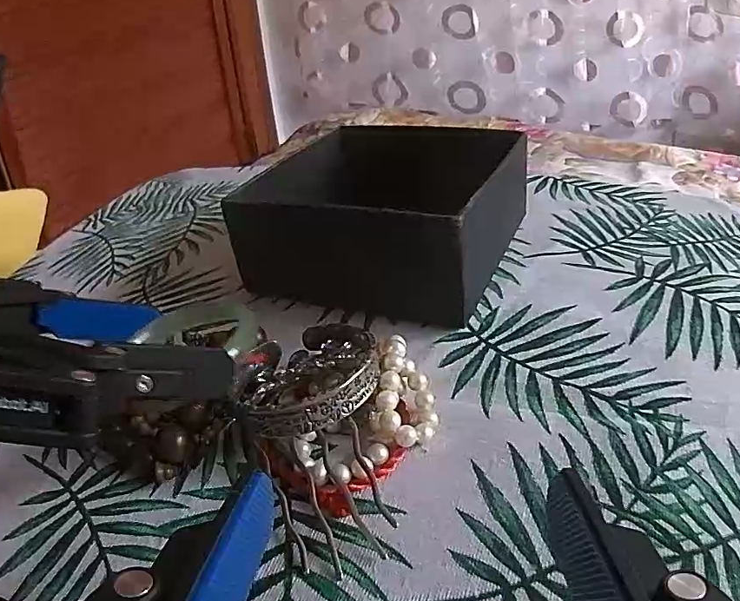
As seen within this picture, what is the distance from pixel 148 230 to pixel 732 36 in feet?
6.672

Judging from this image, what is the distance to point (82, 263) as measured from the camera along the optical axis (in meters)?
0.374

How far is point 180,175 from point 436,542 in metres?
0.464

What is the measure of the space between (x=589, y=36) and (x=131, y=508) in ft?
6.830

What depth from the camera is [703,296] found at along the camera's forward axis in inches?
9.28

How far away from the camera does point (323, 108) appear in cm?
230.9

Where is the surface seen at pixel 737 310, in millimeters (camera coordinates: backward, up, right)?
(-222, -1, 183)

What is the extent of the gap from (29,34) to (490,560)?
107.9 centimetres

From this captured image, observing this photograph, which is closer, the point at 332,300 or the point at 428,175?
the point at 332,300

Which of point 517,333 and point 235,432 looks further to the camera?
point 517,333

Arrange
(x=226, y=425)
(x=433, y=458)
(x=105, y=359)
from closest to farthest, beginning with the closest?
(x=105, y=359), (x=433, y=458), (x=226, y=425)

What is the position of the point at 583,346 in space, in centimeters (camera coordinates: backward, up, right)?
(-21.8, -1.9, 9.2)

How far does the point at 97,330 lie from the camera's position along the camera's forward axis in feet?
0.715

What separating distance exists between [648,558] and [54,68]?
112.4 centimetres

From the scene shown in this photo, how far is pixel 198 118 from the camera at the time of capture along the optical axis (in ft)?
4.115

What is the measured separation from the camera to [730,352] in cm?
19.9

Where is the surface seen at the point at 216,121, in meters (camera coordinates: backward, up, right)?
(-1.318, 0.475, -0.407)

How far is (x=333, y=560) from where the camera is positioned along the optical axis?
15.2 cm

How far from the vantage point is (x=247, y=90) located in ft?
4.564

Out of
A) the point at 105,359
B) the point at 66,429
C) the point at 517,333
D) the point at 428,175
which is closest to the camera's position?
the point at 66,429

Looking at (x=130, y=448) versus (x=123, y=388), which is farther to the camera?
(x=130, y=448)

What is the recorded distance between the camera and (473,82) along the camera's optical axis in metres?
1.998

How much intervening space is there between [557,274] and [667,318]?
64 mm
